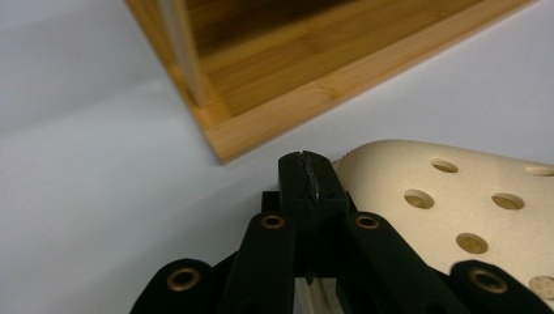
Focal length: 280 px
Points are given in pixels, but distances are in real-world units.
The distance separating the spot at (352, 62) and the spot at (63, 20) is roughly 8.1 inches.
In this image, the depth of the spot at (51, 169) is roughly 6.1 inches.
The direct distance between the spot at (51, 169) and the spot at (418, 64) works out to 9.6 inches.
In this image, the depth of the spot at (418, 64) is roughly 8.1 inches.
